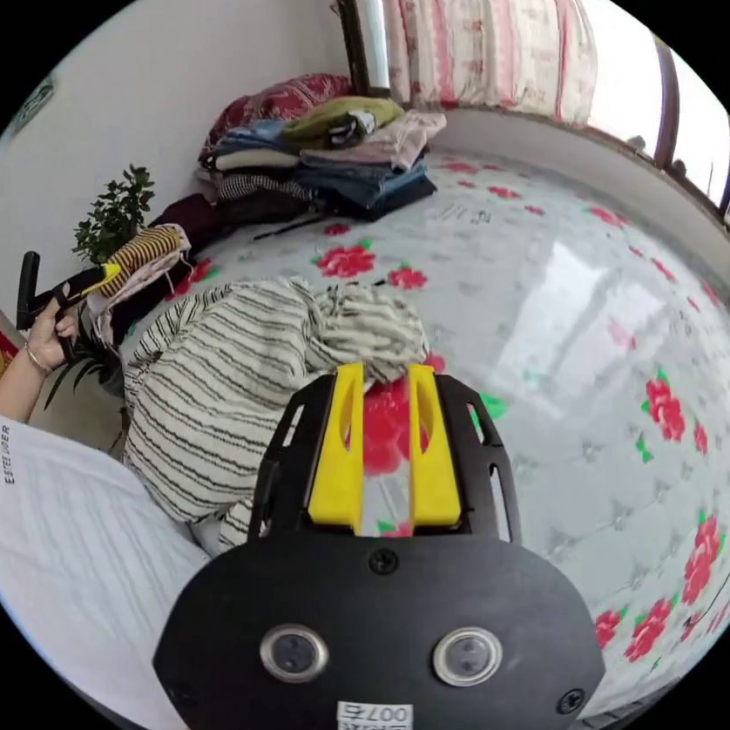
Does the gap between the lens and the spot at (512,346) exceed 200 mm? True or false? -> True
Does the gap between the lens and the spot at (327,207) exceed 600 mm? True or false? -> True
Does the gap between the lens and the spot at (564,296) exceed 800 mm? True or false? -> False
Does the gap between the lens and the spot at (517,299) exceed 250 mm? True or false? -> True
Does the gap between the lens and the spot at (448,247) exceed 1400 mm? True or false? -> False
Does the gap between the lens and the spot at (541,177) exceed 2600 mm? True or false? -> False
